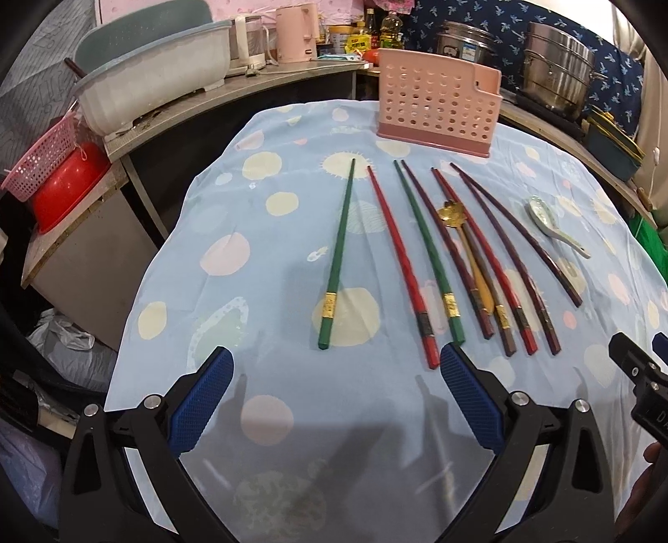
Depth to the pink perforated utensil holder at column 434, row 104, please.
Answer: 0.291m
How far does the counter at column 292, row 79 sit from the blue spotted tablecloth at column 272, row 259?
Answer: 0.551m
If you stretched a string from the gold spoon at column 449, row 211 straight to the surface at column 406, row 269, how long would it be?
Answer: 0.086m
Depth reading at the counter at column 292, row 79?
Answer: 0.499m
Which would the camera see as farther away: the pale tub at column 158, row 87 or the gold spoon at column 449, row 211?
Answer: The pale tub
